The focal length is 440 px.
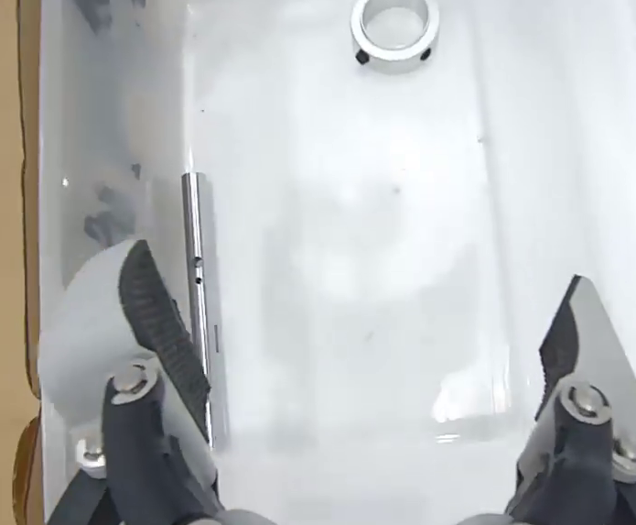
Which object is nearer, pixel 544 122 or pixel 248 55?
pixel 544 122

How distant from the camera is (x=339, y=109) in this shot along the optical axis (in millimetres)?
252

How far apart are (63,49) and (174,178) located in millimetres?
85

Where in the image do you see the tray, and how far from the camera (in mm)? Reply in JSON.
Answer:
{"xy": [567, 47], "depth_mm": 232}

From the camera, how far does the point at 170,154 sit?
25.6 centimetres

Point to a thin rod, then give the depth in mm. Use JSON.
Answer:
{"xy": [197, 249], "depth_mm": 248}

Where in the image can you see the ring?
[395, 25]

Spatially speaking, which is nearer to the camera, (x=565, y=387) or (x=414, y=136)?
(x=565, y=387)

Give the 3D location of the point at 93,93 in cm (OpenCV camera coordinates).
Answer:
(-9.9, -7.4, 19.9)

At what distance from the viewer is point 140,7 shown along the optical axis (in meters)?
0.242

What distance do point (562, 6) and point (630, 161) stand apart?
9.8 centimetres

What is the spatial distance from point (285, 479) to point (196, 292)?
0.112 meters

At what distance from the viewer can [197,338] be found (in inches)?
9.59

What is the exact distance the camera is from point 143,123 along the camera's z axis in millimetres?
237

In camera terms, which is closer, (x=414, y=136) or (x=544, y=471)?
(x=544, y=471)

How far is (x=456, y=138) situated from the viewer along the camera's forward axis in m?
0.238

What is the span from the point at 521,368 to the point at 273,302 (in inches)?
5.42

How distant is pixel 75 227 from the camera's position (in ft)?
0.591

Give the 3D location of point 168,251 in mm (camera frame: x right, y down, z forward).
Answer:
(-81, -6, 246)

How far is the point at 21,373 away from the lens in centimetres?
21.7
